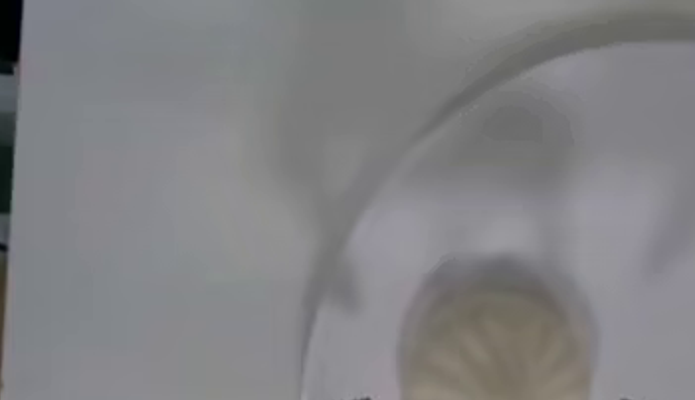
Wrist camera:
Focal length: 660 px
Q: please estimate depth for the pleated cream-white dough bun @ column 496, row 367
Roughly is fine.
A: approx. 27 cm
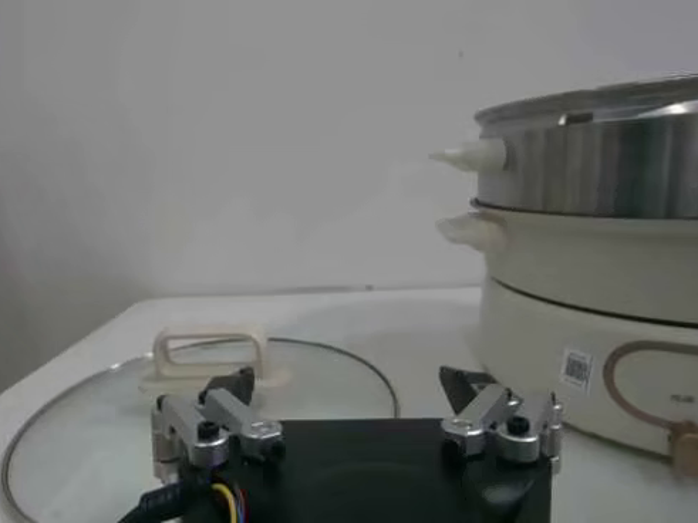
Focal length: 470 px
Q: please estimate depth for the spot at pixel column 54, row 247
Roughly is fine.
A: approx. 73 cm
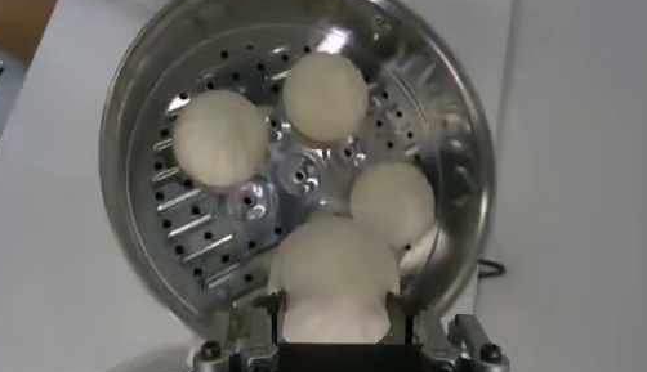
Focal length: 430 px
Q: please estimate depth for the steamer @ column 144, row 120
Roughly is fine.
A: approx. 34 cm
